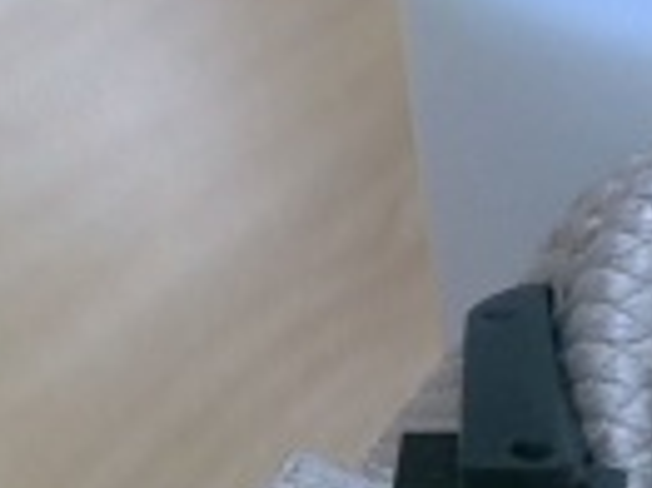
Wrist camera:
### Which is more close to camera, the point at (97, 7) or the point at (360, 196)?
The point at (360, 196).

### At what distance from the camera does the point at (42, 176) appear? Measure in centimeters. Roughly is fine.
Roughly 29 cm.

### At what distance from the camera does the point at (186, 430) appear? Measure in centimeters. Roughly is fine.
Roughly 22 cm.

### What is the direct line distance between the point at (186, 430) and the point at (206, 126)? Measure in centimeters. Roughly is fine.
Roughly 10 cm.

